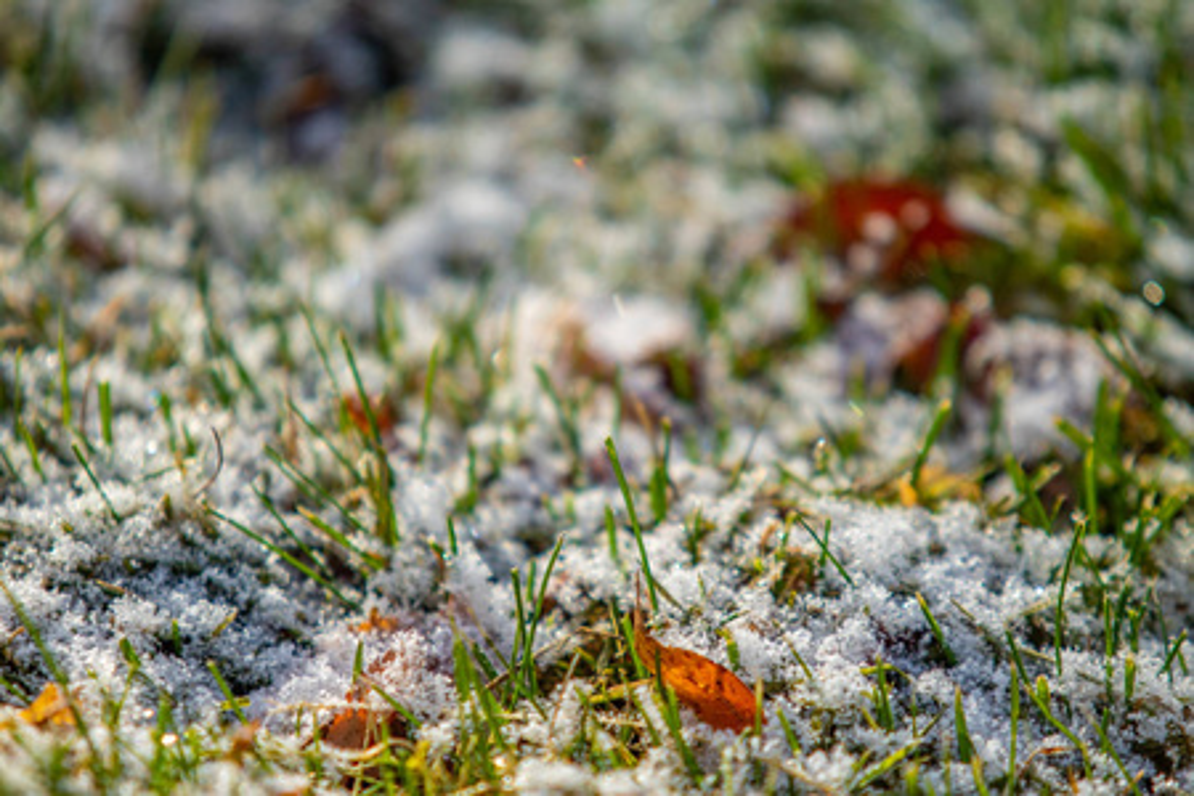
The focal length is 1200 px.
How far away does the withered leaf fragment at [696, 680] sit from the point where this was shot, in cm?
I'd say 23.0 centimeters.
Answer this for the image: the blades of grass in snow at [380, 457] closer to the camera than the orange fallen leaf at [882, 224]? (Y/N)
Y
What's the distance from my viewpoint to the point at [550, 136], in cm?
44.7 centimeters or so.
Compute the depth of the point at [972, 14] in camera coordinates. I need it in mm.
Roughly 464 millimeters from the viewpoint.
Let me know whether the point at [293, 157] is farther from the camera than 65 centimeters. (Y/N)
N
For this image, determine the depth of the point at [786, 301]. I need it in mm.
The depth is 371 millimeters.
